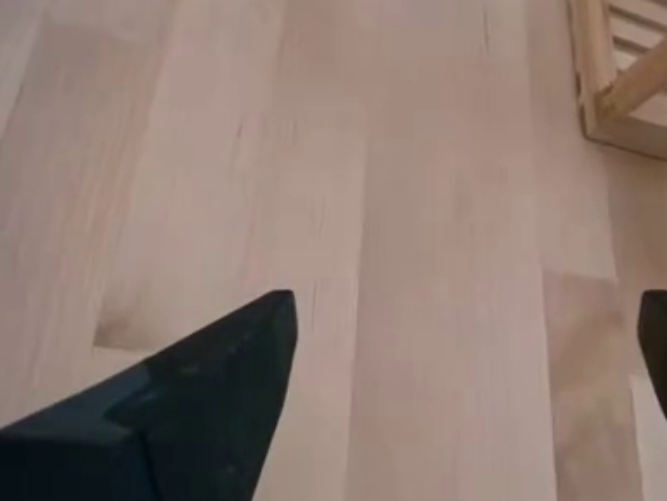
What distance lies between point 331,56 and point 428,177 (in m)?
0.076

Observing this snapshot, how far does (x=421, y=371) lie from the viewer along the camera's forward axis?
232mm

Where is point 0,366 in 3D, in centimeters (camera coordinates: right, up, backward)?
(-10.6, -3.7, -19.9)

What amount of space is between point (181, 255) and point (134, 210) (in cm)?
2.5

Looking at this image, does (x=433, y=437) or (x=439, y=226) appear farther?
(x=439, y=226)

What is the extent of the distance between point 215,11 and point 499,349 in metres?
0.203

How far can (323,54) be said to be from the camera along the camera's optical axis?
272 mm

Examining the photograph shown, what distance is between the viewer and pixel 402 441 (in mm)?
220

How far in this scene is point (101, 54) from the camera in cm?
24.4

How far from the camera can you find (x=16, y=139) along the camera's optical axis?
0.224 metres

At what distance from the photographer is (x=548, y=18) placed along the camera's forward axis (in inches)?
12.78

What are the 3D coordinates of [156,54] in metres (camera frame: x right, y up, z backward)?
(-0.075, 0.085, -0.250)

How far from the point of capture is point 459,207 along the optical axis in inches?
10.34

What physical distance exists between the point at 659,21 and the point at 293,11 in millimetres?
253

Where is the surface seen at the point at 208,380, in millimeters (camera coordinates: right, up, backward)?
(-15, -16, -74)

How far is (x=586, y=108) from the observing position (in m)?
0.295

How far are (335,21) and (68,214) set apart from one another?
0.504 ft

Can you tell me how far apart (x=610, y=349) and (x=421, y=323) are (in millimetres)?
100

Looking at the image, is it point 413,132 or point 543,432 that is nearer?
point 543,432

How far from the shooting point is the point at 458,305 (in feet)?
0.805

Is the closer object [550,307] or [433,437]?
[433,437]
